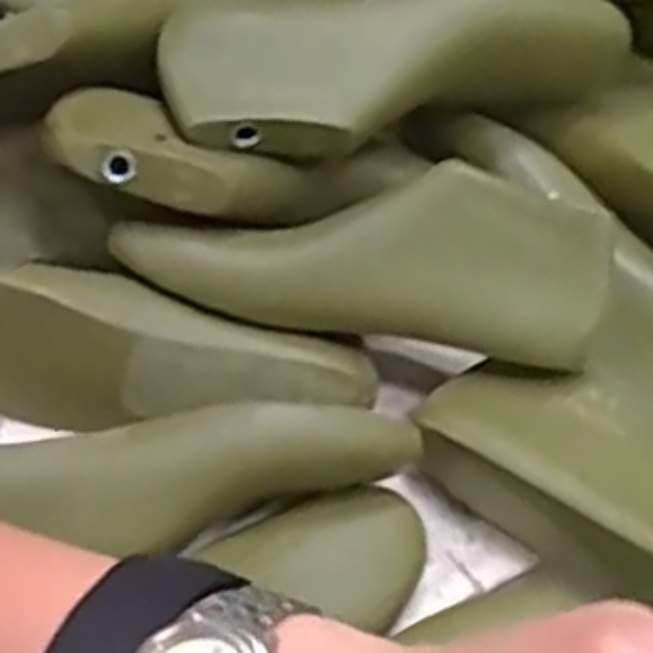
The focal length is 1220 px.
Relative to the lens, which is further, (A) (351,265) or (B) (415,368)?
(B) (415,368)

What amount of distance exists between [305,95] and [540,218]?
0.447 ft

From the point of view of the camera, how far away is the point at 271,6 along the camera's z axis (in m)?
0.673

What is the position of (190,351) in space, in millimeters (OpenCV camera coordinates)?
(-70, 13, 621)

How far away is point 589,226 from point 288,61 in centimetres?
17.6

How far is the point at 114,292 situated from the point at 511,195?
0.676 feet

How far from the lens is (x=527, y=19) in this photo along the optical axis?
657 millimetres

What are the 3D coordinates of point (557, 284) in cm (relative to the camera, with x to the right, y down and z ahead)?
(11.5, -2.1, 63.0)

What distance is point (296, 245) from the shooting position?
0.632 metres

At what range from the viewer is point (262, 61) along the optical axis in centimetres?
64.4

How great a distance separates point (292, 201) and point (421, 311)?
89 mm

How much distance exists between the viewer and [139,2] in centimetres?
66.6

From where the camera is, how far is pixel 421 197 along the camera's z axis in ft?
2.039

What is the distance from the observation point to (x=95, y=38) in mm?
651

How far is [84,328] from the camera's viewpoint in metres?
0.615

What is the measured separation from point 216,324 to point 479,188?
0.487ft

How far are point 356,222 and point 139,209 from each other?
0.396ft

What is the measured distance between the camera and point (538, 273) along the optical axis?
628mm

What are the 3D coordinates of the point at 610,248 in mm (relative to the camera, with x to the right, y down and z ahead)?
(142, -39, 634)

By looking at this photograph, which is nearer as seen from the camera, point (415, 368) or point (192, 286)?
point (192, 286)
